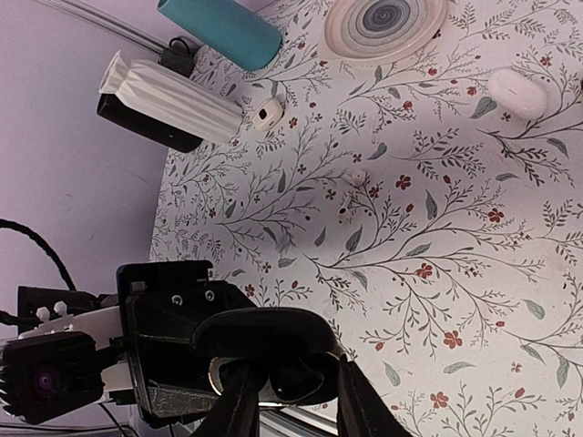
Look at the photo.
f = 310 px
What's the 3D distance the earbud located at 356,177 to the lid located at 265,329 in cm?
27.1
Can you estimate how far point 289,122 is from the white oval case located at 516,91 in cm?
31.1
closer one? the earbud located at 356,177 / the lid located at 265,329
lid
Point 114,297 is how far from the camera in cm?
22.8
Which one is more distant from the lens: the white oval case located at 516,91 or point 389,215?
point 389,215
I'd like to know the distance between point 291,264 and point 244,52. In cm, please.
35.8
Compute the depth of point 295,82 in camera coordinates. In cm, please.
45.5
